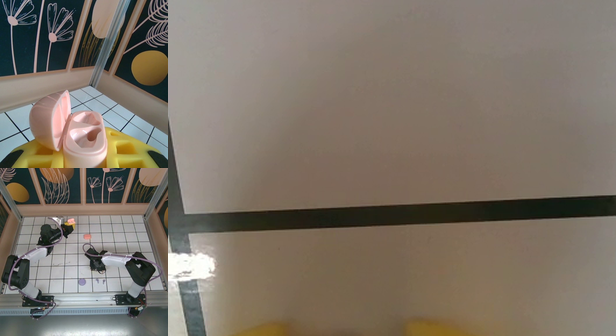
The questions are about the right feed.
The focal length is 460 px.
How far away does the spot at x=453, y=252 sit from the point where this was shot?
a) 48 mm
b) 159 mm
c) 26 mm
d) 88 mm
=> d
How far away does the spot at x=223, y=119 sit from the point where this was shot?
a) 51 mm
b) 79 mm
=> b
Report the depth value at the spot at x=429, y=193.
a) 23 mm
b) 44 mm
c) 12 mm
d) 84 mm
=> d
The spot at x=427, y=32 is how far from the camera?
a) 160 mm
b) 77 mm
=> b
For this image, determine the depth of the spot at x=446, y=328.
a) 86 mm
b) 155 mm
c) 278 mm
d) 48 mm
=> a
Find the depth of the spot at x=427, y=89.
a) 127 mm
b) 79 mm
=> b
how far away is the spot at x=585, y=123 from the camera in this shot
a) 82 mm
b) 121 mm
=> a
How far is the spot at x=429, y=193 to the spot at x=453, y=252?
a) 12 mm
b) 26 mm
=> a
